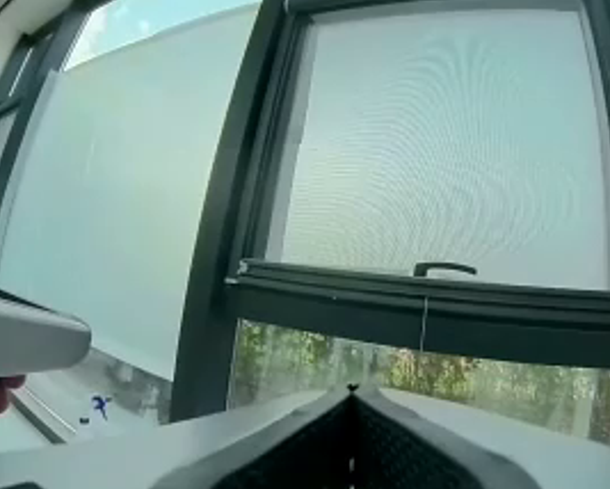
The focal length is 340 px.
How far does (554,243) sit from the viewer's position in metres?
0.58

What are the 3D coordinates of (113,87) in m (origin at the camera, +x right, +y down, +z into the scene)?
(-0.847, -0.657, 1.334)

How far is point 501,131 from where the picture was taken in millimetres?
664

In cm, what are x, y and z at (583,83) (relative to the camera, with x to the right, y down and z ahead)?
(63.9, -36.9, 59.3)

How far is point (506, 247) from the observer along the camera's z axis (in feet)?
2.05

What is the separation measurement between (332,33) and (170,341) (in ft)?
3.27

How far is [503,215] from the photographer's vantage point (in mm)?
637

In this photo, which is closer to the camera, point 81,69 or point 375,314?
point 375,314

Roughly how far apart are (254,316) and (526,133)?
0.73 meters

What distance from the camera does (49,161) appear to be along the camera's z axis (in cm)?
147.4

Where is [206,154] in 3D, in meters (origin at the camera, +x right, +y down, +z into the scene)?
(-0.291, -0.260, 0.983)

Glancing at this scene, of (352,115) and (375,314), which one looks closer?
(375,314)

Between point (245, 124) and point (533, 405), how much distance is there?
0.90 metres

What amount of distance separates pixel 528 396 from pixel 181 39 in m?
1.56

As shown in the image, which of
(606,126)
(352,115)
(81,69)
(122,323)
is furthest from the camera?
(81,69)

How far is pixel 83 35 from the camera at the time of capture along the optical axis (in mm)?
1714

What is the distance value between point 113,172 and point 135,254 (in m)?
0.37

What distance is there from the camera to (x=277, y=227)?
0.85 meters

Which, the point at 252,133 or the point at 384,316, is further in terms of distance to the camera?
the point at 252,133

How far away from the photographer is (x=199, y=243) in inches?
31.59

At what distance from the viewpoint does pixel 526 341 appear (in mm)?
525

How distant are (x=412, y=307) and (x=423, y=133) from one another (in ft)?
1.32

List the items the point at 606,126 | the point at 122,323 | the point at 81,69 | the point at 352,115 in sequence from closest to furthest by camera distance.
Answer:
the point at 606,126, the point at 352,115, the point at 122,323, the point at 81,69
